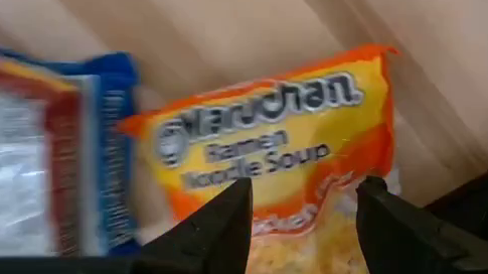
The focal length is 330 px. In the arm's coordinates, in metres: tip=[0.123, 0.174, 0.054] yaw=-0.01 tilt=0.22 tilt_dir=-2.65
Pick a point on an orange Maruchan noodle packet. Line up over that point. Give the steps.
Orange Maruchan noodle packet: pixel (280, 164)
Going straight down, the gripper lands at: (313, 150)
Gap right in the image ≈ -0.014 m
Gap up in the image ≈ -0.007 m
Image right, in the arm's axes = (cos(yaw), sin(yaw)) = (cos(-0.01), sin(-0.01)) = (1.000, -0.010)
Image up, in the arm's axes = (-sin(yaw), cos(yaw)) = (0.010, 1.000)
Move = gap right × image right + gap up × image up = -0.014 × (1.000, -0.010) + (-0.007) × (0.010, 1.000) = (-0.014, -0.007) m
New position = tip + move = (0.123, 0.174) + (-0.014, -0.007) = (0.109, 0.167) m
Length of the move = √((-0.014)² + (-0.007)²) = 0.016 m
Lined up to begin with (within 0.02 m)? 0.016 < 0.02, so yes
